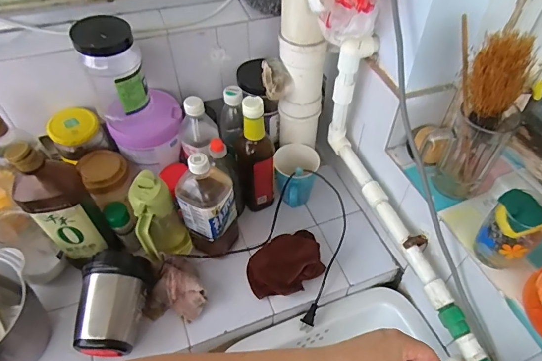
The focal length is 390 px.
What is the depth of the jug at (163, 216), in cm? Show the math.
Endpoints: (140, 171), (178, 255)
Real size ≈ 15.8 cm
Apparent size = √((178 - 140)² + (255 - 171)²) = 92 px
Distance = focal length · real size / apparent size = 390 · 15.8 / 92 = 67.0 cm
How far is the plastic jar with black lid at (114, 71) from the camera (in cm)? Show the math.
Endpoints: (93, 15), (132, 114)
Real size ≈ 17.2 cm
Apparent size = √((132 - 93)² + (114 - 15)²) = 106 px
Distance = focal length · real size / apparent size = 390 · 17.2 / 106 = 63.3 cm
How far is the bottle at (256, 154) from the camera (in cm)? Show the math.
Endpoints: (256, 96), (255, 211)
Real size ≈ 21.4 cm
Apparent size = √((256 - 255)² + (211 - 96)²) = 115 px
Distance = focal length · real size / apparent size = 390 · 21.4 / 115 = 72.6 cm
